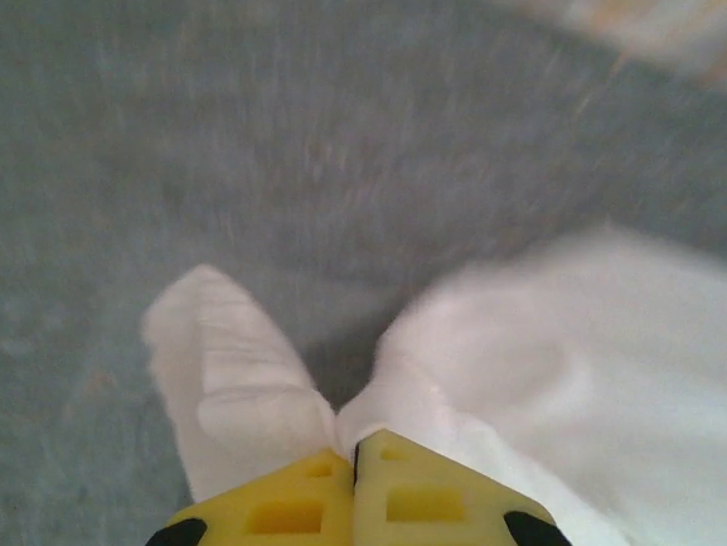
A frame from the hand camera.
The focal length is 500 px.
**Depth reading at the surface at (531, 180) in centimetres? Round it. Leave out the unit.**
45

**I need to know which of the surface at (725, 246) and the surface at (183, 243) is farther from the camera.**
surface at (725, 246)

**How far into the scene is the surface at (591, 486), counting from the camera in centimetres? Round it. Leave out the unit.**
36

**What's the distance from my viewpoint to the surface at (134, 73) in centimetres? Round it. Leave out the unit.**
38

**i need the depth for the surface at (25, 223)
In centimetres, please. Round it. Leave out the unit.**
34

